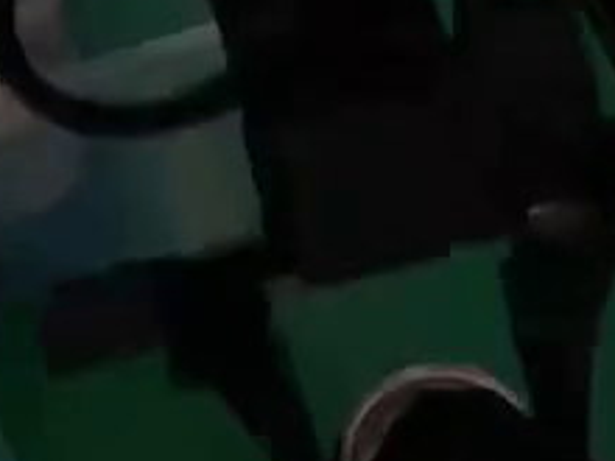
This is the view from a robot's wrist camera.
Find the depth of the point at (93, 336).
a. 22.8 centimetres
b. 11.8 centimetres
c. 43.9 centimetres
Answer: a
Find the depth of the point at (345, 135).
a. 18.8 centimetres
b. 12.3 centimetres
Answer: a
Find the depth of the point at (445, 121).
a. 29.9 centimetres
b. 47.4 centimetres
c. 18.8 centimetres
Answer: c
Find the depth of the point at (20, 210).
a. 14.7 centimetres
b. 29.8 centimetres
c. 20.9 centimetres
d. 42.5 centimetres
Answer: d
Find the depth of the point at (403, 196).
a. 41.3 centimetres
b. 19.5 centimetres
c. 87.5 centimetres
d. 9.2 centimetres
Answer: b
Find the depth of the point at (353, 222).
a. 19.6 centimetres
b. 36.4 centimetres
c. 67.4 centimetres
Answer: a
